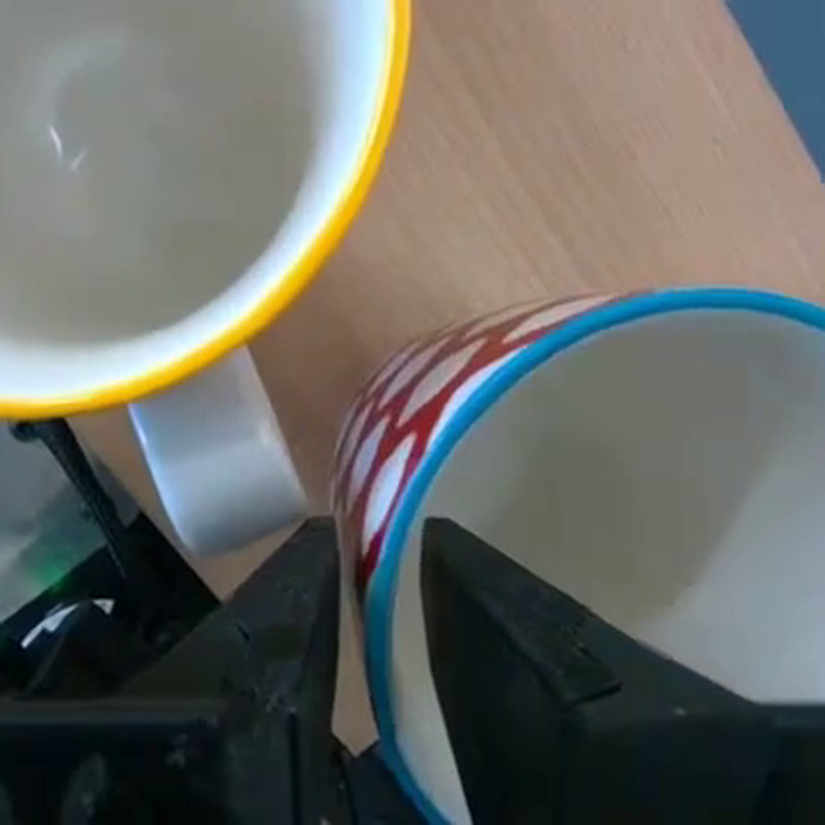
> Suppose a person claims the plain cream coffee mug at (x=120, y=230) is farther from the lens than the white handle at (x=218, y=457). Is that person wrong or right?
right
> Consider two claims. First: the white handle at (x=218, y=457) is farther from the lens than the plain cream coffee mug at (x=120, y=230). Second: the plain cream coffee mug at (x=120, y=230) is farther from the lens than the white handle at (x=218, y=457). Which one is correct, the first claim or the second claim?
the second claim
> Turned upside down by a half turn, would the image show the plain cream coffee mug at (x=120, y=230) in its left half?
no
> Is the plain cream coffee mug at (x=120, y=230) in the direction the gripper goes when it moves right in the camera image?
no
